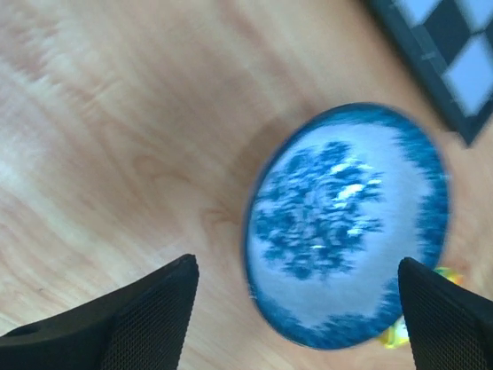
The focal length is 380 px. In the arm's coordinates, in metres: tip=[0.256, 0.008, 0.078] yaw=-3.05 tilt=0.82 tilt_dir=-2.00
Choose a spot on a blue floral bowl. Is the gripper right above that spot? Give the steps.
Blue floral bowl: at (347, 212)
Spot straight below the gripper: (236, 228)
Gap right in the picture ≈ 0.065 m
Gap up in the picture ≈ 0.007 m
Picture right, in the arm's axes = (cos(yaw), sin(yaw)) = (cos(-3.05), sin(-3.05)) = (-0.996, -0.091)
Picture up, in the arm's axes = (-sin(yaw), cos(yaw)) = (0.091, -0.996)
Move = gap right × picture right + gap up × picture up = 0.065 × (-0.996, -0.091) + 0.007 × (0.091, -0.996) = (-0.064, -0.013) m
Target = tip + move = (0.256, 0.008) + (-0.064, -0.013) = (0.192, -0.005) m
Distance to move = √((-0.064)² + (-0.013)²) = 0.065 m
Lined up (within 0.02 m)? 0.065 ≥ 0.02, so no
